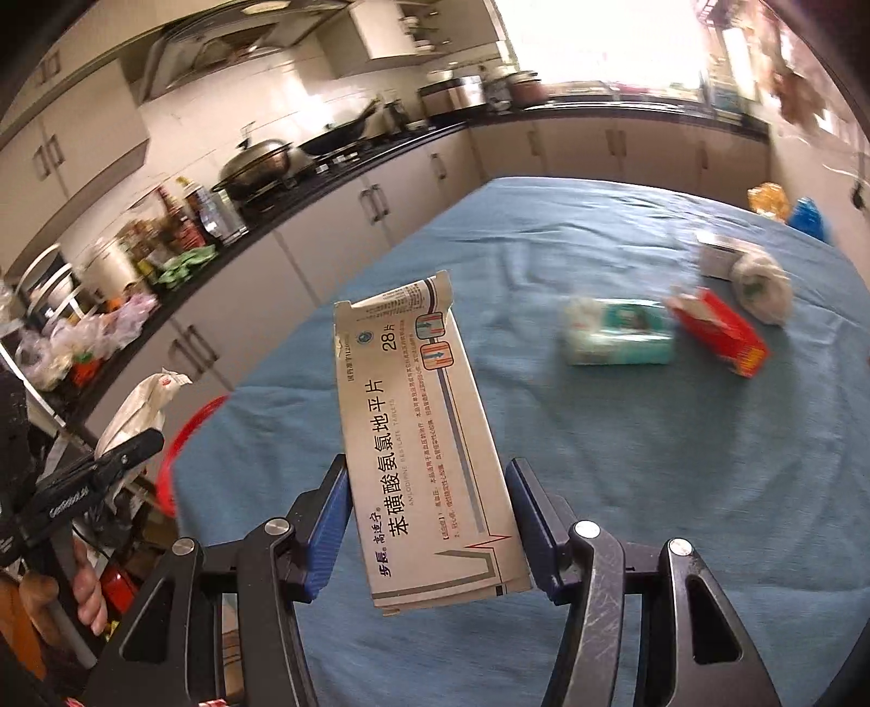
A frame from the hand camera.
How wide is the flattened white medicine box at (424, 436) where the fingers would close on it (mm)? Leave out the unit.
49
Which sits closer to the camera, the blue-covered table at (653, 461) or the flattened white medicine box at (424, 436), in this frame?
flattened white medicine box
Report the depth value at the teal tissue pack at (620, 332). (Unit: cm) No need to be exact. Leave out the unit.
20
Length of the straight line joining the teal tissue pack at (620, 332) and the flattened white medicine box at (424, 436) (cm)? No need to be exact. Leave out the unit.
17
